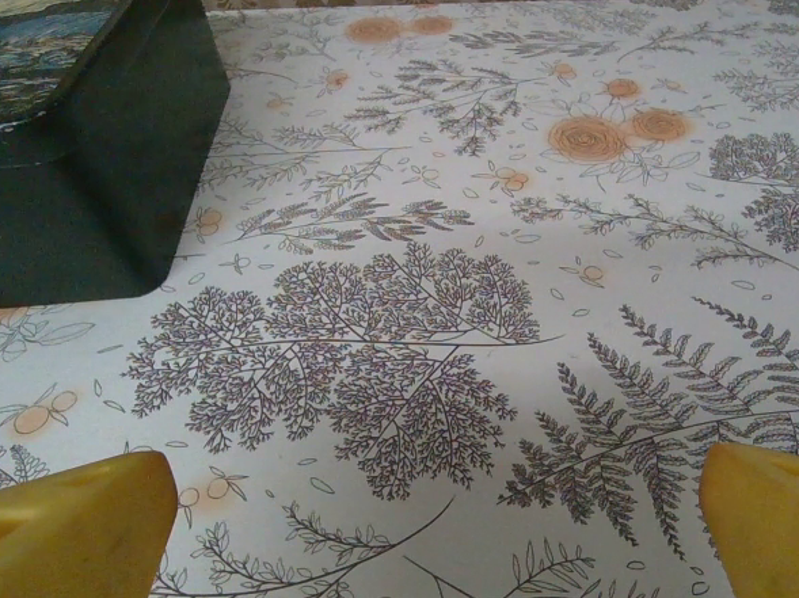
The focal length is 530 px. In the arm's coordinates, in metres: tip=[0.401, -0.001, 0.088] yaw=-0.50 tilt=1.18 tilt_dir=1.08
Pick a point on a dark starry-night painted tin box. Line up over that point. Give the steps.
Dark starry-night painted tin box: at (111, 84)
Where the gripper would land: (448, 579)
Error right in the image ≈ -0.114 m
Error up in the image ≈ 0.143 m
Image right, in the arm's axes = (cos(yaw), sin(yaw)) = (cos(-0.50), sin(-0.50)) = (0.878, -0.479)
Image up, in the arm's axes = (-sin(yaw), cos(yaw)) = (0.479, 0.878)
Move = error right · image right + error up · image up = -0.114 · (0.878, -0.479) + 0.143 · (0.479, 0.878) = (-0.032, 0.180) m
Goal = tip + move = (0.401, -0.001) + (-0.032, 0.180) = (0.369, 0.179) m
Length of the move = √((-0.032)² + 0.180²) = 0.183 m
Lined up before the move (within 0.02 m)? 0.183 ≥ 0.02, so no
